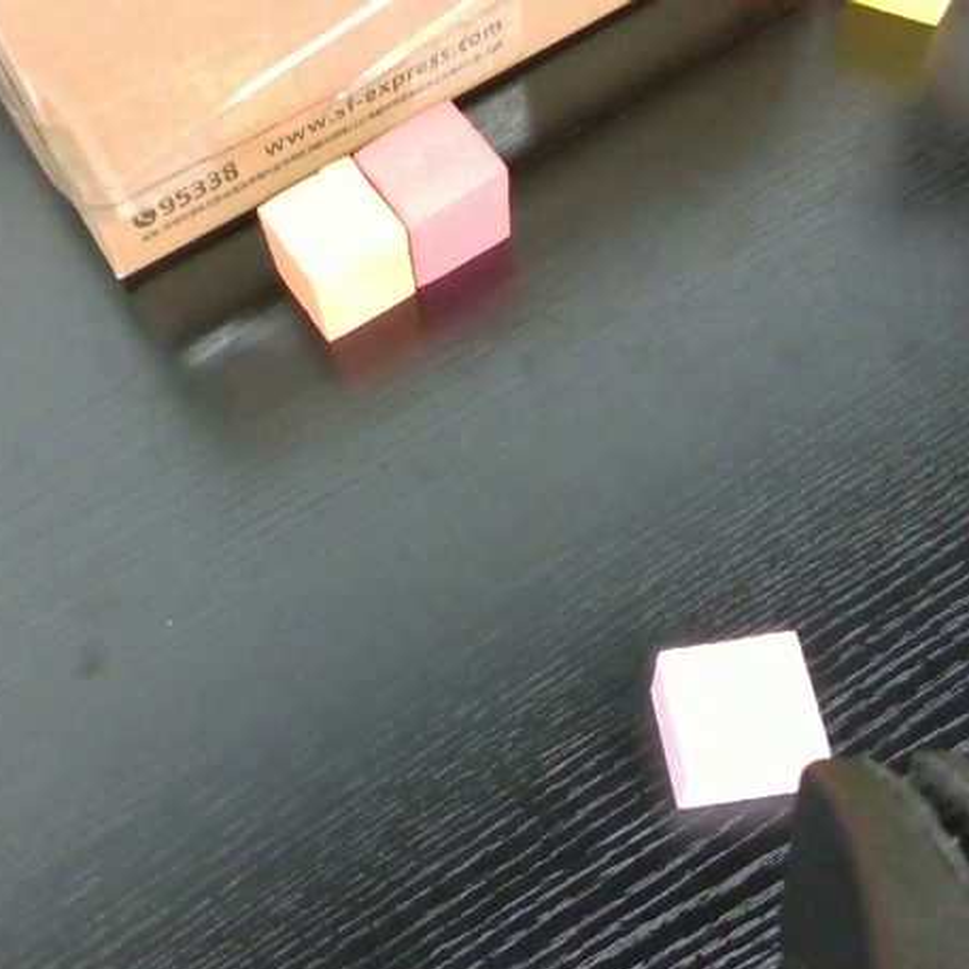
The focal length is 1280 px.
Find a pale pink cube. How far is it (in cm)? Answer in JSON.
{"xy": [738, 721], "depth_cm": 33.6}
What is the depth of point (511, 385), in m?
0.420
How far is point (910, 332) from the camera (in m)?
0.411
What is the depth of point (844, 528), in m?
0.384
